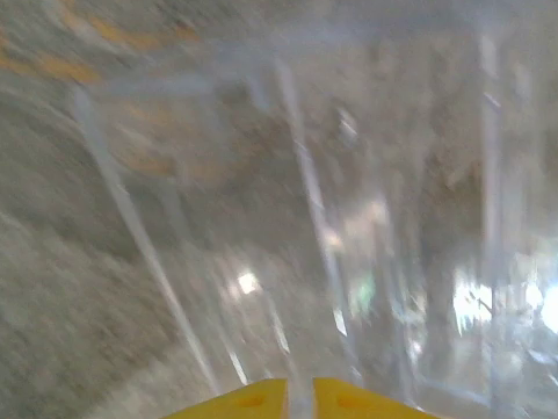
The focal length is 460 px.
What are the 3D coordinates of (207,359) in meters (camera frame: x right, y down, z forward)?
(-0.017, 0.035, 0.107)

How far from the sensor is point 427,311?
0.585 feet

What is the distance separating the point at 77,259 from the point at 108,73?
0.033 meters

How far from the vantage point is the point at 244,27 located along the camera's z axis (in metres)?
0.095

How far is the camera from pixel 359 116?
0.412 ft

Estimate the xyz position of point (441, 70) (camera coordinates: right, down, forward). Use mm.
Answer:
(53, -45, 148)

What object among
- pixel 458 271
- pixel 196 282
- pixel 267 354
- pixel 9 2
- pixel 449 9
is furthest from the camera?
pixel 458 271

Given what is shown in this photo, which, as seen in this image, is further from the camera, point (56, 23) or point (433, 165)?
point (433, 165)

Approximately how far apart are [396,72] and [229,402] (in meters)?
0.101

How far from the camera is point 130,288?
0.090 m

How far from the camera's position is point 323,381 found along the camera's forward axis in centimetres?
8.4

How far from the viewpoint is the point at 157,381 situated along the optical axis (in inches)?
3.88

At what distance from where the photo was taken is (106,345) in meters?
0.089

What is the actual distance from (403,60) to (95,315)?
10.6cm

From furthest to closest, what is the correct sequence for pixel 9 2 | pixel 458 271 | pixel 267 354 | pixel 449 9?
pixel 458 271 → pixel 449 9 → pixel 267 354 → pixel 9 2

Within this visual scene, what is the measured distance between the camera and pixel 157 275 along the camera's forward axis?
0.306 ft

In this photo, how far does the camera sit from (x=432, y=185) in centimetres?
15.9

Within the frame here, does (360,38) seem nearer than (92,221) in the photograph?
No

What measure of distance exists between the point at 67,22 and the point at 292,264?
7.4cm

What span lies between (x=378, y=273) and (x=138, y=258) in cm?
8.5

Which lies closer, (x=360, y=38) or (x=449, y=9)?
(x=360, y=38)

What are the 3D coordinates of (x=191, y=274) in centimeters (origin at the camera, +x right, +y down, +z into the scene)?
(-1.9, 1.4, 9.9)

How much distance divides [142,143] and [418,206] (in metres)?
0.102
